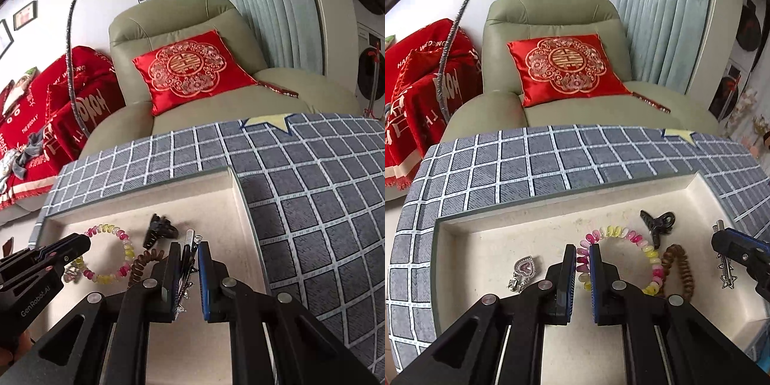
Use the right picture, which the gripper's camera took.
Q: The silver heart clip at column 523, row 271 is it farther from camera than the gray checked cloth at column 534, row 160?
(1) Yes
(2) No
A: (2)
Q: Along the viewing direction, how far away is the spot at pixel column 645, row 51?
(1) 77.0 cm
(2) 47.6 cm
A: (1)
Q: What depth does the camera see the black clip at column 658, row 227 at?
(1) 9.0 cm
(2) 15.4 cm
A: (2)
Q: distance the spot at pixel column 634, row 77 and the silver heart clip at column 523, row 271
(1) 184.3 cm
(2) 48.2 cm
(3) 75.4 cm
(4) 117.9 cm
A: (4)
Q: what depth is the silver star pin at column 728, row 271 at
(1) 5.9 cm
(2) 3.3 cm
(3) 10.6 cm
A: (3)
